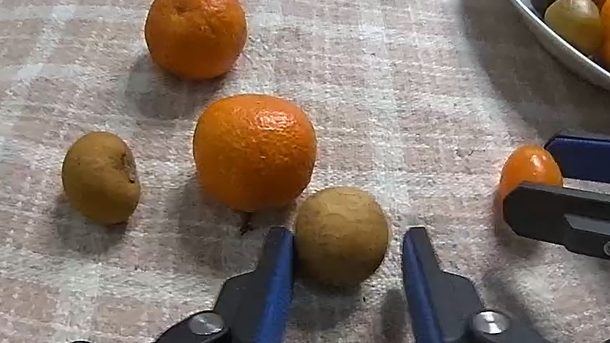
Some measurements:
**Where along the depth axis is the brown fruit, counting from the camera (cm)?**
11.1 cm.

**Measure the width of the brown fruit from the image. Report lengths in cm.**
My estimate is 2.6 cm.

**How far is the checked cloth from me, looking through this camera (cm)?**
15.7 cm.

